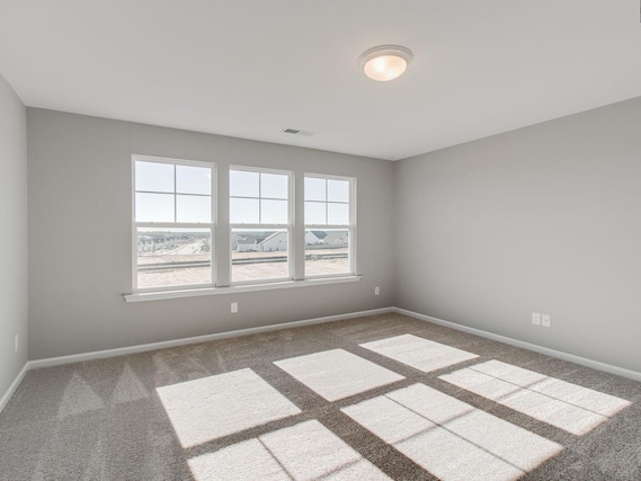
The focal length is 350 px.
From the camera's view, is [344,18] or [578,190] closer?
[344,18]

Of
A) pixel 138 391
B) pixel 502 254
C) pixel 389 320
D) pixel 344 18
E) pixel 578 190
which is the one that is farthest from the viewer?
pixel 389 320

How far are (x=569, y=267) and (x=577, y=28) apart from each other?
7.67 ft

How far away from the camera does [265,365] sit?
11.1ft

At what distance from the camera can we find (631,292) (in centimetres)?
307

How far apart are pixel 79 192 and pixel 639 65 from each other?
4.80m

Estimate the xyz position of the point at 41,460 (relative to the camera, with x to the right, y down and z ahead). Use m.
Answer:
(-1.58, 1.24, 2.00)

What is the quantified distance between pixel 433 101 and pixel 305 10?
166 centimetres

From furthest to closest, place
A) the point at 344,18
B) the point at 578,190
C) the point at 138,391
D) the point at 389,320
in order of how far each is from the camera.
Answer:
the point at 389,320 > the point at 578,190 > the point at 138,391 > the point at 344,18

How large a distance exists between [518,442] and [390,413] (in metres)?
0.80

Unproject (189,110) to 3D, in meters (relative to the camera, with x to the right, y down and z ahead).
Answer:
(-1.25, -1.24, 3.36)

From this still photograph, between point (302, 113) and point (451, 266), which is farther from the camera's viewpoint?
point (451, 266)

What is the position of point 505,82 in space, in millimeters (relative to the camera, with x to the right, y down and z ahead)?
(1439, -1228, 2721)

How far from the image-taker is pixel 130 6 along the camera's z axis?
6.03 ft

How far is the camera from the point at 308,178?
493 cm

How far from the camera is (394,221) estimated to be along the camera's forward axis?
5.67m

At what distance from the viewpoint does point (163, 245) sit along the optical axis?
397 centimetres

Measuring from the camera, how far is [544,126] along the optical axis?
3651 millimetres

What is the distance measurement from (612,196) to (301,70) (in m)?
2.97

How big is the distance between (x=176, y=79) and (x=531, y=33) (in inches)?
95.7

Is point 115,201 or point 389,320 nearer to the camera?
point 115,201

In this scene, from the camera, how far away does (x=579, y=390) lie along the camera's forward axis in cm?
282

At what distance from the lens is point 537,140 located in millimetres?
3717
